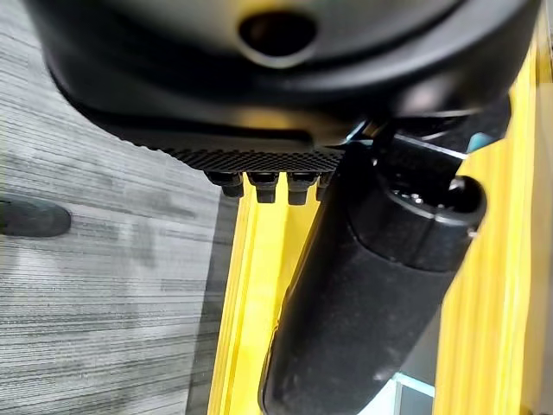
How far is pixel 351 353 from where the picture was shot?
75 millimetres

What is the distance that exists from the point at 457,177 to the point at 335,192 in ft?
0.093

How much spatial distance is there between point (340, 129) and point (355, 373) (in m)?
0.069

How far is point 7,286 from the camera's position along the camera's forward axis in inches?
17.70

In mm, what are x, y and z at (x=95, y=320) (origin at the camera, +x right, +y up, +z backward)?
(-393, -208, -531)

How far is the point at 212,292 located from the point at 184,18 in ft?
2.331

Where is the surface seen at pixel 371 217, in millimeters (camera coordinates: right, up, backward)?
(19, 0, -61)

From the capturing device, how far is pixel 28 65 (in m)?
0.461

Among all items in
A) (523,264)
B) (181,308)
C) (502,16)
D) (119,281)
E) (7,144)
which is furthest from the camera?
(181,308)

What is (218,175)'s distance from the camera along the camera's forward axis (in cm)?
11.6

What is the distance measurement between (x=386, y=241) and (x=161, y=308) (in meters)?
0.667

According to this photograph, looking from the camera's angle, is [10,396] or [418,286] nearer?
[418,286]

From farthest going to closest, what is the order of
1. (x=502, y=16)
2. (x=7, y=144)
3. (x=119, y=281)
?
(x=119, y=281), (x=7, y=144), (x=502, y=16)

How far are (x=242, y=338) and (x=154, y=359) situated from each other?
0.836 feet

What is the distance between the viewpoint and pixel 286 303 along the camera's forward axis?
8.5 centimetres

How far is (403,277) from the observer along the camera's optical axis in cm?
6.3

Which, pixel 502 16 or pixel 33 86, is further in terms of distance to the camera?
pixel 33 86

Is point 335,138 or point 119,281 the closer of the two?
point 335,138

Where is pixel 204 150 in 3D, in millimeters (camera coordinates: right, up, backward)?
(-23, 18, -71)

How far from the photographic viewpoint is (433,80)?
2.01 inches

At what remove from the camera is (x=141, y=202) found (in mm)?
577

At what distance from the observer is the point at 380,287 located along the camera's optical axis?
0.216ft

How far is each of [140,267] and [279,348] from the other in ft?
1.955
